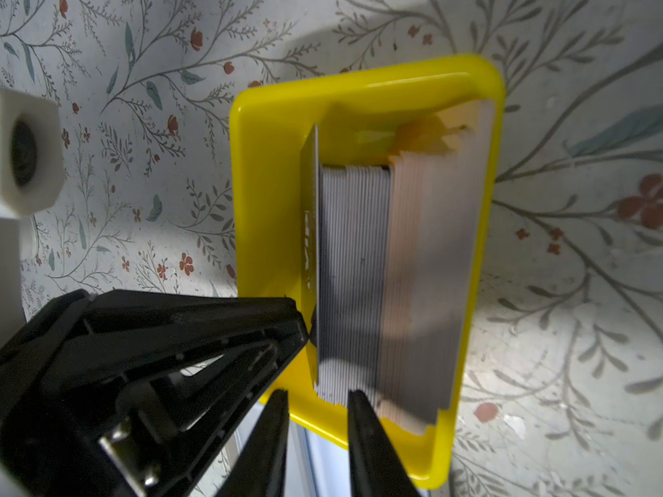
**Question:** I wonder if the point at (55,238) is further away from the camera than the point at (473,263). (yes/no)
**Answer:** Yes

